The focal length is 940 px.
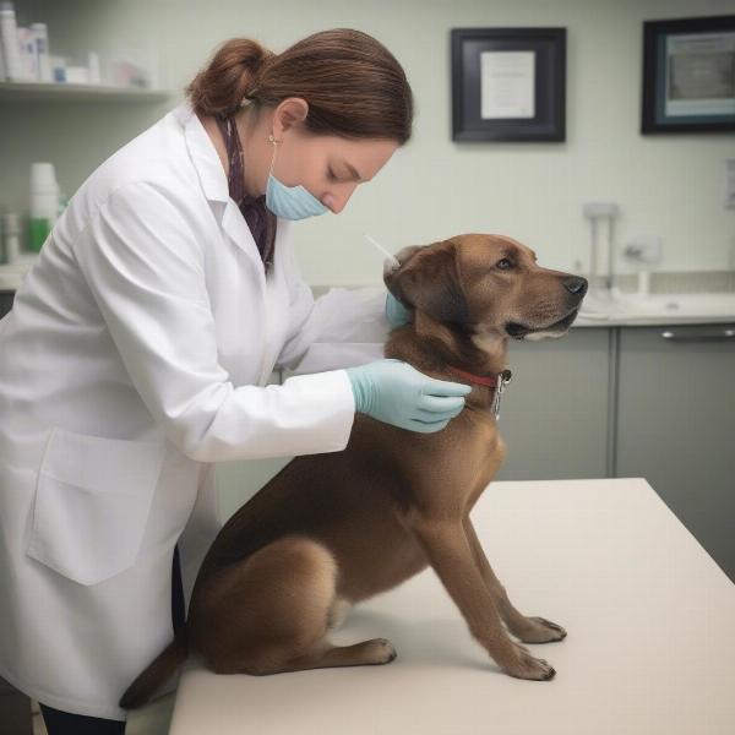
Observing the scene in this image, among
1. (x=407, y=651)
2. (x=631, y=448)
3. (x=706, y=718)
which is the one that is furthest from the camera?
(x=631, y=448)

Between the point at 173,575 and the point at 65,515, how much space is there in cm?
26

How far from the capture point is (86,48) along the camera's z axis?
10.5 ft

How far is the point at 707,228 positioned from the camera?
3.38 meters

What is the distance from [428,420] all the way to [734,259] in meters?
2.60

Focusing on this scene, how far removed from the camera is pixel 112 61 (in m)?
3.14

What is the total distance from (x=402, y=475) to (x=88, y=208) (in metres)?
0.52

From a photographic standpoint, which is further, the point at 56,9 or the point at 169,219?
the point at 56,9

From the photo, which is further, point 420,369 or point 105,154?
point 105,154

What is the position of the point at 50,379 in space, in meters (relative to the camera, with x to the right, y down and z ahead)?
(-0.41, 0.02, 1.22)

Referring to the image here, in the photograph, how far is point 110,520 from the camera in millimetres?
1200

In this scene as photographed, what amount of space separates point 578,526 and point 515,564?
0.15m

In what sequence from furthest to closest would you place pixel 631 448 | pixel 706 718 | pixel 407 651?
1. pixel 631 448
2. pixel 407 651
3. pixel 706 718

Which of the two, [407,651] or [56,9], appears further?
[56,9]

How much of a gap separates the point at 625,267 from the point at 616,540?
6.96 feet

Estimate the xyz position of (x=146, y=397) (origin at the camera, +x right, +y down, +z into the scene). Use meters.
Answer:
(-0.26, 0.04, 1.11)

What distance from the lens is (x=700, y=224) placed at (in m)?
3.38

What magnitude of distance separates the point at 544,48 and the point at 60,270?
244cm

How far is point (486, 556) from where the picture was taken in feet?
4.66

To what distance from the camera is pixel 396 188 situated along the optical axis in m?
3.34

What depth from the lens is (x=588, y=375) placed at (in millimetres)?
2914

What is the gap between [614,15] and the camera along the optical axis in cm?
322

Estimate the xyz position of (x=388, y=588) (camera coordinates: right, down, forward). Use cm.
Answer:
(3, 31, 131)
